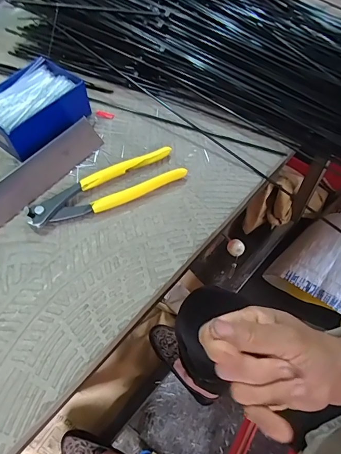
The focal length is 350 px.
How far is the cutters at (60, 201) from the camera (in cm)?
36.7
